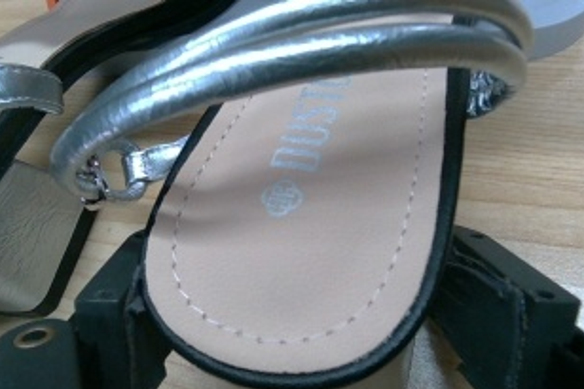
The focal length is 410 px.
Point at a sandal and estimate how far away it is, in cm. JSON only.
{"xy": [300, 221], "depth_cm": 6.5}
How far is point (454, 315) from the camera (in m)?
0.079
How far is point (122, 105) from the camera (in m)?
0.052
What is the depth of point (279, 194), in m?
0.068
